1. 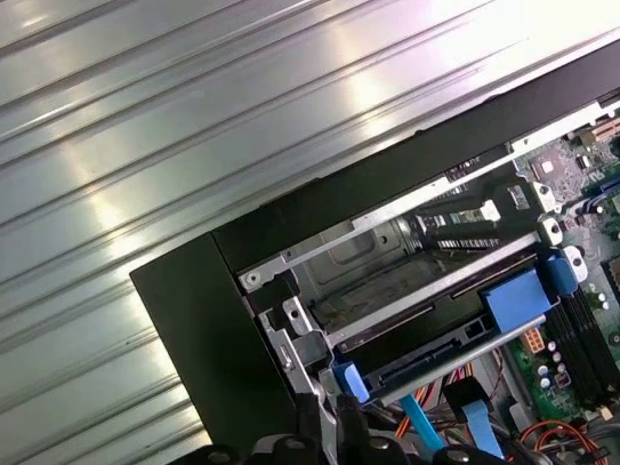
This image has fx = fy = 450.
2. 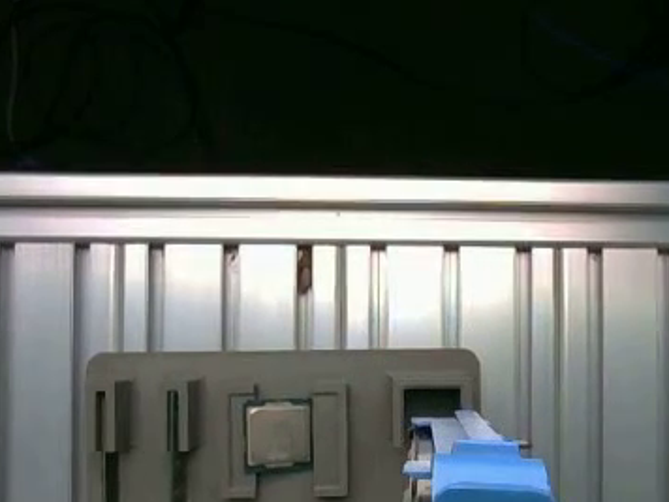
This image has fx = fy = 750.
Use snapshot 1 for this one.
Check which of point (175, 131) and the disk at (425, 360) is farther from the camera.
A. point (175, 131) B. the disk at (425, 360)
A. point (175, 131)
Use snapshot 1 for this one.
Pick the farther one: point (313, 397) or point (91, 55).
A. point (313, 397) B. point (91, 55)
B. point (91, 55)
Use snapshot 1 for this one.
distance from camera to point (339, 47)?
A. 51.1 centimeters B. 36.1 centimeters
B. 36.1 centimeters
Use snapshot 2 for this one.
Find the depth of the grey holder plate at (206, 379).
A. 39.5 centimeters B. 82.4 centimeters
A. 39.5 centimeters
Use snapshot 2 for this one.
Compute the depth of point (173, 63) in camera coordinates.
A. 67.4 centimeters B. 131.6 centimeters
B. 131.6 centimeters
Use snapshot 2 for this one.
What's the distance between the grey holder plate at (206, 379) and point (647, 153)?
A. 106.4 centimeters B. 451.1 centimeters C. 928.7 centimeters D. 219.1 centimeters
A. 106.4 centimeters
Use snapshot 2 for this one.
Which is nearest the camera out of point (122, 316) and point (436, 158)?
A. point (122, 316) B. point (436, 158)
A. point (122, 316)
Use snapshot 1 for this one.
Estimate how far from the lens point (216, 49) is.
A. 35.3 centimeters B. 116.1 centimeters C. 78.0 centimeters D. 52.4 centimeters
A. 35.3 centimeters
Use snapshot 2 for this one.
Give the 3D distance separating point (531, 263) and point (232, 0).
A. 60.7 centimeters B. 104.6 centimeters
B. 104.6 centimeters
